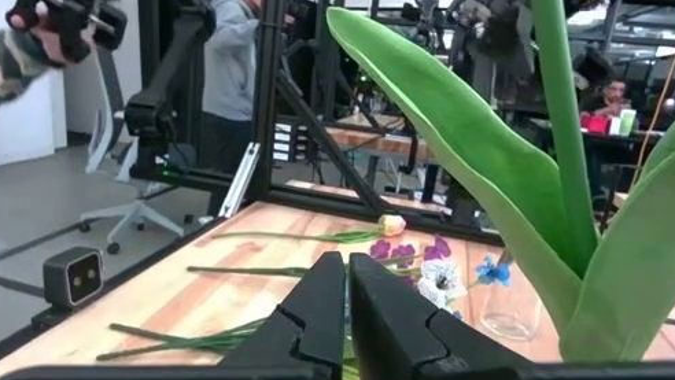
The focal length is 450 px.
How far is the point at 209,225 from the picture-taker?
0.672 meters

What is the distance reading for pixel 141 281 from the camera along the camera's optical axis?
486 millimetres

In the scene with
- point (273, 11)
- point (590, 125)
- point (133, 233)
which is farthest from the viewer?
point (590, 125)

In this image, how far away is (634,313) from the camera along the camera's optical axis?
0.281 feet

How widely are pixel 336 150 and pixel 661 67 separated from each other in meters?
4.373

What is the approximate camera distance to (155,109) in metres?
0.839

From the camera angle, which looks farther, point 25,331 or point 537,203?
point 25,331

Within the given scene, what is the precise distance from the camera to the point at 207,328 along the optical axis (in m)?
0.419

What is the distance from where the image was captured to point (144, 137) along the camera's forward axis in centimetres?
87.9

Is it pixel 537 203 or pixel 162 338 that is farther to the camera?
pixel 162 338

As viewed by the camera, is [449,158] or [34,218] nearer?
[449,158]

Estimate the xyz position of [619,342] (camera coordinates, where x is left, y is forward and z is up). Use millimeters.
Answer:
(-55, 89, -30)

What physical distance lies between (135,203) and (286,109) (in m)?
2.255

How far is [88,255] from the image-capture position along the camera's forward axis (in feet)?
1.389

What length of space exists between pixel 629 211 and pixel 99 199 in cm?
355.6

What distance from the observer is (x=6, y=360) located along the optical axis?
33.9 centimetres

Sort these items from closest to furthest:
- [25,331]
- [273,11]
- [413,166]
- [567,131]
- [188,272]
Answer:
[567,131]
[25,331]
[188,272]
[273,11]
[413,166]

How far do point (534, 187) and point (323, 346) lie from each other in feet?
0.183

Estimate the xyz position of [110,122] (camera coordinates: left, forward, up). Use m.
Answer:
(1.347, 2.565, 0.399)

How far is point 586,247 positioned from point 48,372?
0.299ft

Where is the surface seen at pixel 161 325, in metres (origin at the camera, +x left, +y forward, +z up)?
(0.169, 0.414, -0.130)

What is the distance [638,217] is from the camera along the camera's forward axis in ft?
0.259
